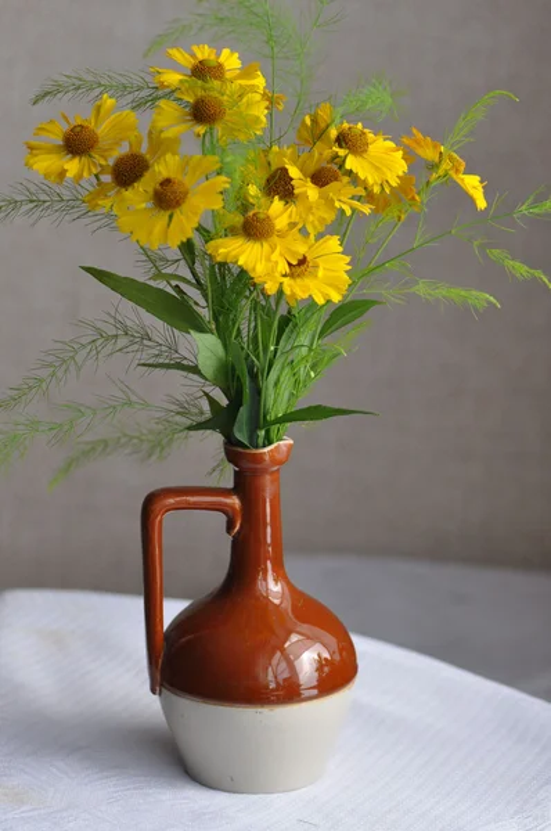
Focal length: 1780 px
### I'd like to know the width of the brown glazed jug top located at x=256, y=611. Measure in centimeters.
9.3 centimeters

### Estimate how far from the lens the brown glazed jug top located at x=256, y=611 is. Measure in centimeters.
102.6 centimeters

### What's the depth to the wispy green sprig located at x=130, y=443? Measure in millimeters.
1053 millimeters

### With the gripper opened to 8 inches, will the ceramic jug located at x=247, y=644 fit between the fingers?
yes

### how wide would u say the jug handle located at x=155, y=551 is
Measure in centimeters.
5.3 centimeters

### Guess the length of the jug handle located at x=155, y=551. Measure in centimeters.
12.2 centimeters

